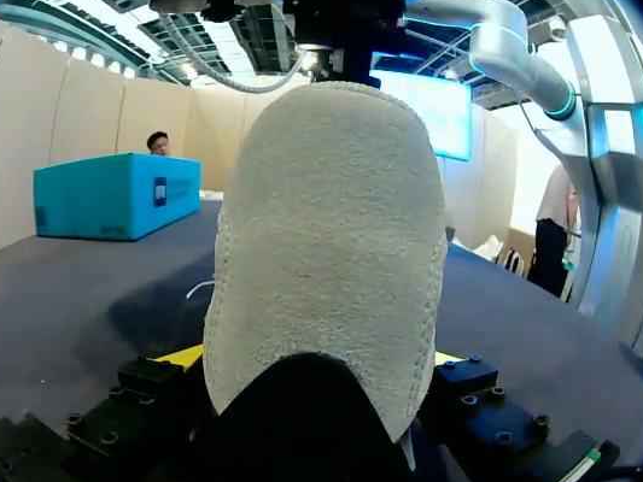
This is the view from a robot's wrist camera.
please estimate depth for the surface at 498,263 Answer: It's about 2507 mm away.
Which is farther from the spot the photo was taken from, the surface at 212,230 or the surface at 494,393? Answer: That's the surface at 212,230.
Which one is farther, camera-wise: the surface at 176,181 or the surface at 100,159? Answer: The surface at 176,181 sits farther back.
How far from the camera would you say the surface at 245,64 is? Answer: It's about 3945 mm away.
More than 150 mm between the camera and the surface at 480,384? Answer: No
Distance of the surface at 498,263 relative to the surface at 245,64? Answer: Just about 5330 mm.
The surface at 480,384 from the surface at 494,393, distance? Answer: The distance is about 7 mm.
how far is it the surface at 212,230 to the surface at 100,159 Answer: Estimated: 252 mm.
